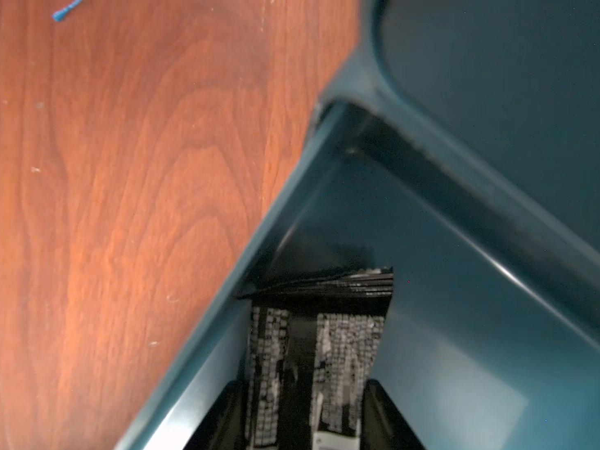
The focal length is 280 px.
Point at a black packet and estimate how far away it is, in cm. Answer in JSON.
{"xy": [316, 360], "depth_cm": 8.1}
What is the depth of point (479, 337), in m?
0.110
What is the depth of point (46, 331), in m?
0.097
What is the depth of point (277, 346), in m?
0.081
